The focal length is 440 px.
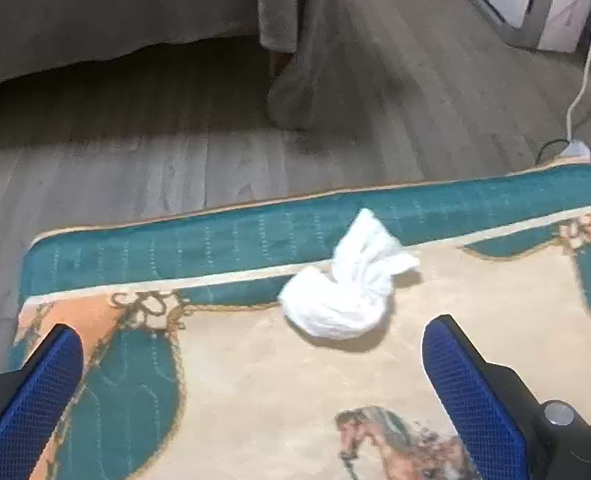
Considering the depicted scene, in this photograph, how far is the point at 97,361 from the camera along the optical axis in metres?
0.250

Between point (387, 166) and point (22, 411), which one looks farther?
point (387, 166)

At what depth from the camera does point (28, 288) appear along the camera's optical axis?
0.906 feet

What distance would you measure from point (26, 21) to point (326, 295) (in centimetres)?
64.1

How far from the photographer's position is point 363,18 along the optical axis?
3.043 ft

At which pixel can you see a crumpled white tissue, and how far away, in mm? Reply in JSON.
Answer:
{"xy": [343, 297], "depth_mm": 267}

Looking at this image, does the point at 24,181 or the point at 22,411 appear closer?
the point at 22,411

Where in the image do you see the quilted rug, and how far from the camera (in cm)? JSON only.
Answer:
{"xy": [255, 446], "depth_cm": 23.4}

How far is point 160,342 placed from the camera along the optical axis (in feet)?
0.860

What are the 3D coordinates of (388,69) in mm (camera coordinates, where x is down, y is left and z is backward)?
(-335, -191, -810)

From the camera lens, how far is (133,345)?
0.260 m

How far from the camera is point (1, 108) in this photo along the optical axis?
73.9 centimetres

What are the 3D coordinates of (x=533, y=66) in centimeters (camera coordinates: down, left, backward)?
(-39.2, -57.1, -85.7)

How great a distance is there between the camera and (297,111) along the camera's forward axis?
0.693 m

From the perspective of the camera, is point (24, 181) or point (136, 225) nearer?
point (136, 225)

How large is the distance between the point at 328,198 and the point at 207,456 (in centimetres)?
19.5

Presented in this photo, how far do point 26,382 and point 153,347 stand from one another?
0.189 metres

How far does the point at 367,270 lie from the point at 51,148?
2.126ft

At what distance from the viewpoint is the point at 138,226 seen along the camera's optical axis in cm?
30.7
